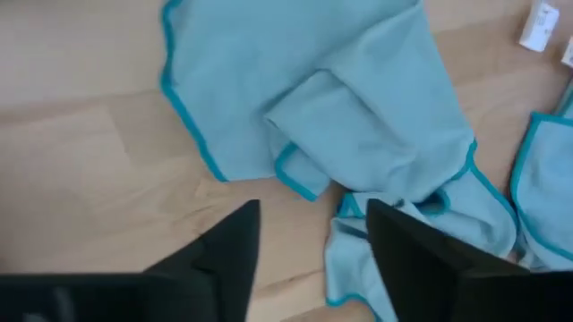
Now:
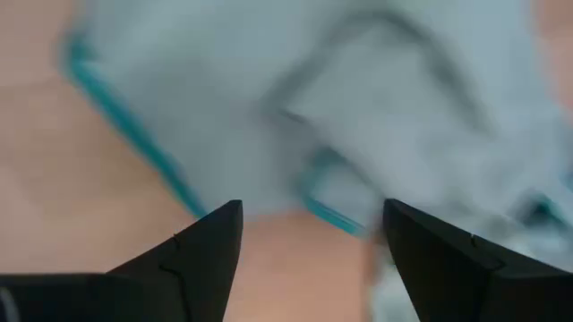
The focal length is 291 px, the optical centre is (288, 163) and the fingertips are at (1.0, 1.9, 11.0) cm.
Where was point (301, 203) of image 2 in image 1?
[274, 172]
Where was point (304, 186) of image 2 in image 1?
[276, 162]
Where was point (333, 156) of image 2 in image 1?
[297, 148]
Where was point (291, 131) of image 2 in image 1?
[270, 129]
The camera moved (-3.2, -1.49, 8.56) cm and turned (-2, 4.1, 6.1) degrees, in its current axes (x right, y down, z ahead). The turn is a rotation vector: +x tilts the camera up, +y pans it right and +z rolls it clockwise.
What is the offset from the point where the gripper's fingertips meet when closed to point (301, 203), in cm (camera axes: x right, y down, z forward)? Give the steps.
In image 1: (274, 172)
Lens distortion: small
Without the rotation = (274, 172) rotated by (2, -4.1, -6.1) degrees = (254, 164)
Disparity in x = 254 - 301 = -47 px
Pixels from centre = 254 - 288 = -34 px
Depth = (focal length * move right - pixels from centre * move ahead) / disparity = (291 * (-3.2) - (-34) * 8.56) / (-47) = (-931.2 - (-291.04)) / (-47) = -640.16 / (-47) = 13.6 cm
Right of the camera = (x - centre x) * depth / focal length = (301 - 288) * 13.6 / 291 = 0.6 cm
Down from the camera = (y - centre y) * depth / focal length = (203 - 163) * 13.6 / 291 = 1.9 cm
From the fingertips = (right, down, depth) - fingertips = (0.6, 1.9, 13.6) - (1.0, 1.9, 11.0) = (-0.4, 0.0, 2.6) cm
Between the fingers? no
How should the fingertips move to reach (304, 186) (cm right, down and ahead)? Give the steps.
In image 1: (276, 162)
Lens distortion: small
Without the rotation = (276, 162) rotated by (2, -4.1, -6.1) degrees = (254, 154)
Disparity in x = 254 - 304 = -50 px
Pixels from centre = 254 - 288 = -34 px
Depth = (focal length * move right - pixels from centre * move ahead) / disparity = (291 * (-3.2) - (-34) * 8.56) / (-50) = (-931.2 - (-291.04)) / (-50) = -640.16 / (-50) = 12.8 cm
Right of the camera = (x - centre x) * depth / focal length = (304 - 288) * 12.8 / 291 = 0.7 cm
Down from the camera = (y - centre y) * depth / focal length = (186 - 163) * 12.8 / 291 = 1.0 cm
From the fingertips = (right, down, depth) - fingertips = (0.7, 1.0, 12.8) - (1.0, 1.9, 11.0) = (-0.3, -0.9, 1.8) cm
Between the fingers? no
